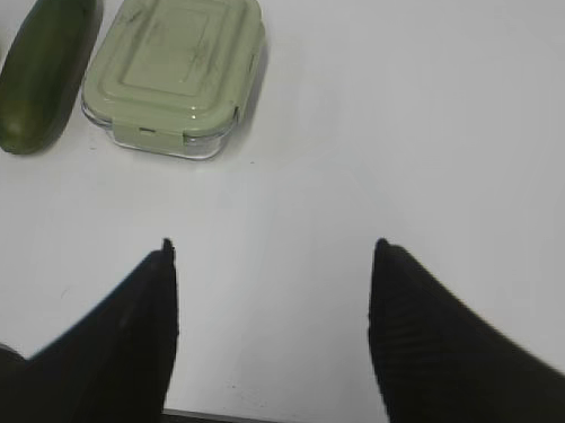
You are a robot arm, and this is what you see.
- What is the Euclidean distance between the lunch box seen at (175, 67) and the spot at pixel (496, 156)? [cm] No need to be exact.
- roughly 25 cm
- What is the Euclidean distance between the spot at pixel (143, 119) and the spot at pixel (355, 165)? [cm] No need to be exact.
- roughly 16 cm
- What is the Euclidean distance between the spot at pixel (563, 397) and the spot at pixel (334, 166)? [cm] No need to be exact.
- roughly 35 cm
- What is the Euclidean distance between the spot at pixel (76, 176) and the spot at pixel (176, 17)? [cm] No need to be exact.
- roughly 13 cm
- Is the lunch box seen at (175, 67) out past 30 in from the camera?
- no
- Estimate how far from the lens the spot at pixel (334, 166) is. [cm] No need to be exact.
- Around 41 cm.
